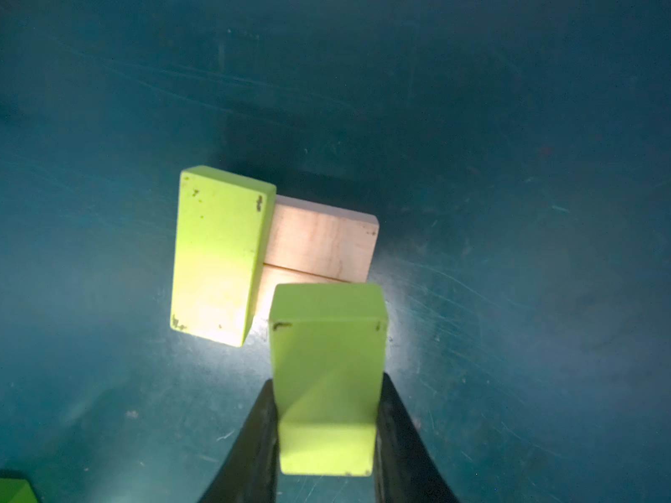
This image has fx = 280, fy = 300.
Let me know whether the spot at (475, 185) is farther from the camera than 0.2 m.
No

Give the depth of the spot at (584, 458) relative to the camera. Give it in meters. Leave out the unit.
0.168

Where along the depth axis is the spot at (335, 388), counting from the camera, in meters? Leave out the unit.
0.080

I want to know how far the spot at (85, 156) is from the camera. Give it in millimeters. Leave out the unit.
115

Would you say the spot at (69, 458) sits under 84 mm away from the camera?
No

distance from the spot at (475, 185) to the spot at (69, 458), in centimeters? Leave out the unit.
28.6

